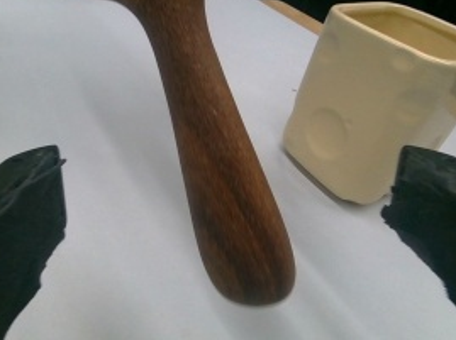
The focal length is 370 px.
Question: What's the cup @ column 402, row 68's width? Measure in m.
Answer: 0.096 metres

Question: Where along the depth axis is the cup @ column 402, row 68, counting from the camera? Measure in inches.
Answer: 7.3 inches

